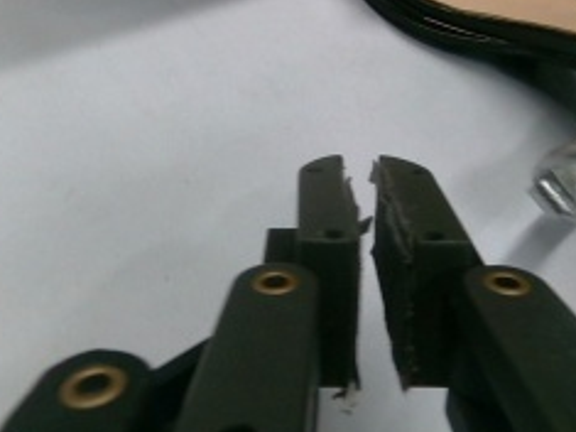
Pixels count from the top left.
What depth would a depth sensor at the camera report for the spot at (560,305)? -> around 6.8 centimetres
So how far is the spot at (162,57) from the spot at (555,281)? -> around 14.0 centimetres
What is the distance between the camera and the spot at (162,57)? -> around 17.8 centimetres
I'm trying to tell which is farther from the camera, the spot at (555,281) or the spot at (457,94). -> the spot at (457,94)
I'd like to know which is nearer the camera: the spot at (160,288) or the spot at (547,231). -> the spot at (160,288)
